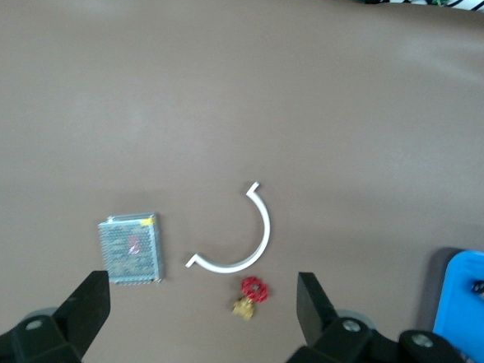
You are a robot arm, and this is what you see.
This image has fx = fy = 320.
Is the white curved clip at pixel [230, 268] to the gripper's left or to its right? Right.
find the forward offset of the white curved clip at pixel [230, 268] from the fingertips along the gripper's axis 0.405 m.
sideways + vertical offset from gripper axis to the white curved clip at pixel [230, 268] Right: 0.024 m and down: 0.156 m.
